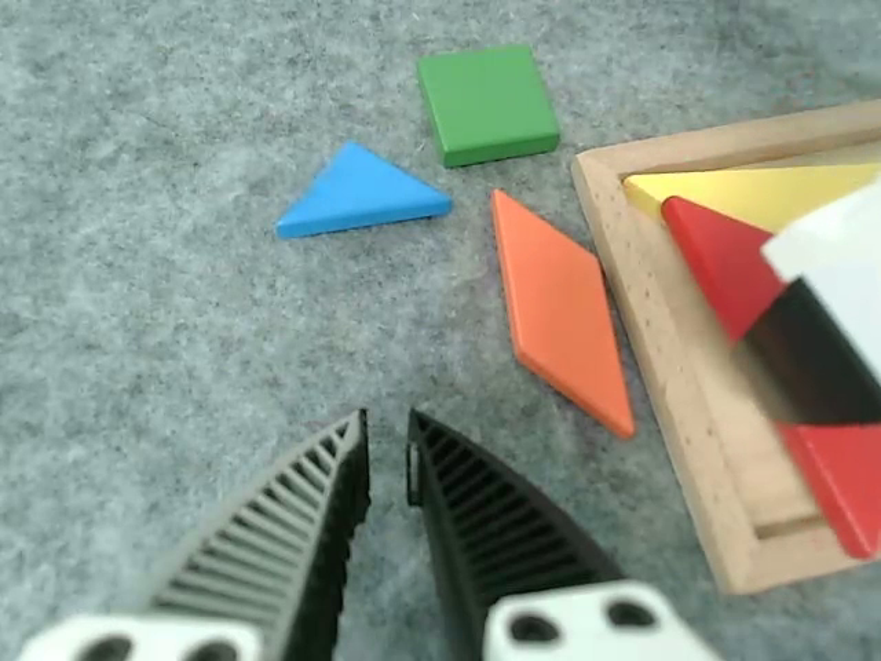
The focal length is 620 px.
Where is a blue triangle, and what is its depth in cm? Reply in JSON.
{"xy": [359, 193], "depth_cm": 16.4}
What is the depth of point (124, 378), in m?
0.15
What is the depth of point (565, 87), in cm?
18.4
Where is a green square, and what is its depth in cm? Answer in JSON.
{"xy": [486, 102], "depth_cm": 17.5}
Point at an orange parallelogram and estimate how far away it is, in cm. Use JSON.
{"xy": [558, 309], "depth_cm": 15.4}
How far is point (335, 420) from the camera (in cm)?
15.1
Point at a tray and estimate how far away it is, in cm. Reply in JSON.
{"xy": [647, 317], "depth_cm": 15.4}
